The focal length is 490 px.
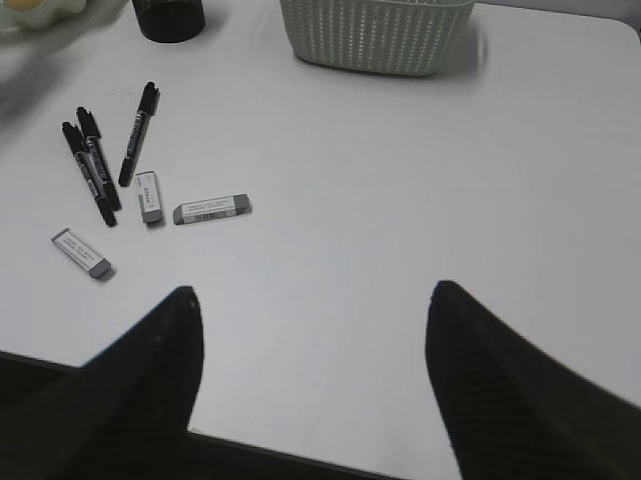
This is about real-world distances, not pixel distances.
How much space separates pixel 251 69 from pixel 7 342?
345mm

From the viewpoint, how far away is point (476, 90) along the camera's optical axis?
525mm

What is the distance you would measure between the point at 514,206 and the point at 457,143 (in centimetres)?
8.6

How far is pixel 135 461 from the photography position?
0.261 feet

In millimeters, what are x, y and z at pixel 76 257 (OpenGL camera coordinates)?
(-186, -28, -375)

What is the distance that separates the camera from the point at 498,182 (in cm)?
44.6

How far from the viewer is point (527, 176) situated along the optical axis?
452mm

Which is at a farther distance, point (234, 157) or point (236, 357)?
point (234, 157)

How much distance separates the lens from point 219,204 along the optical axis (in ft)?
1.334

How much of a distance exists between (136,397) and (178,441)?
0.029 m

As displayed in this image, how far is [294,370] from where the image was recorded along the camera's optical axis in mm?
338

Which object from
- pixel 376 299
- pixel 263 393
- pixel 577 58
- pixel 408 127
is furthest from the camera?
pixel 577 58

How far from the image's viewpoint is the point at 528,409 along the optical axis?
0.234 feet

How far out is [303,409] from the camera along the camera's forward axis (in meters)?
0.323

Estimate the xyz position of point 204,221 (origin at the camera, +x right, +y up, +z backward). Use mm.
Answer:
(-98, 0, -410)

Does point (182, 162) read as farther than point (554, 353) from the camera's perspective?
Yes

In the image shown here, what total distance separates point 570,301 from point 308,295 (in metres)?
0.198
